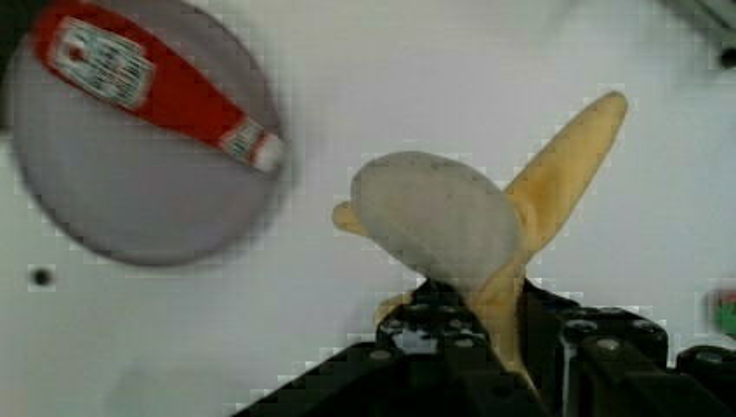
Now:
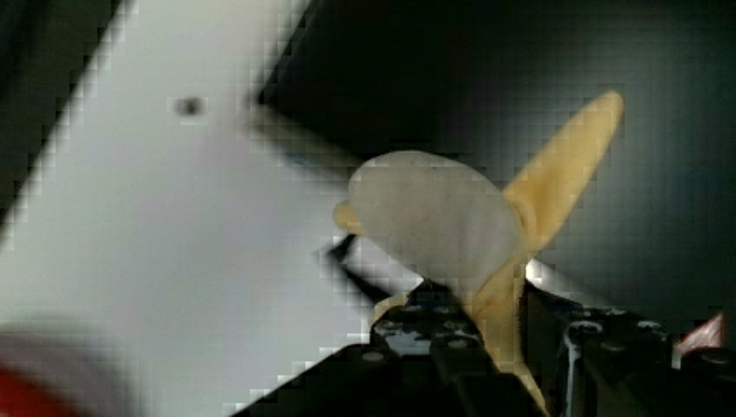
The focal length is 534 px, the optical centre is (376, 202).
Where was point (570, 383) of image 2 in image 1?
on the gripper
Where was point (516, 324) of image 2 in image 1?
moved
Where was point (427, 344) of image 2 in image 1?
on the gripper
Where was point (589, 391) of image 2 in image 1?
on the gripper
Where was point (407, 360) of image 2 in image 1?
on the gripper
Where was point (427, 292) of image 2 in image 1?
on the gripper
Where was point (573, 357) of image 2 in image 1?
on the gripper
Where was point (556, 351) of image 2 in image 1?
on the gripper
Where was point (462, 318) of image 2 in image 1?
on the gripper
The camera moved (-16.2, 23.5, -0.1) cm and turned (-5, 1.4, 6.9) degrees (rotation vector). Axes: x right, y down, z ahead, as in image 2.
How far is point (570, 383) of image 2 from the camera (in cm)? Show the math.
Same point in image 1: it moves with the camera, so can't triangulate
Depth ≈ 13.0 cm
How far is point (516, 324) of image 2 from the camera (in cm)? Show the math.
Same point in image 1: it moved, so can't triangulate
Depth ≈ 15.9 cm
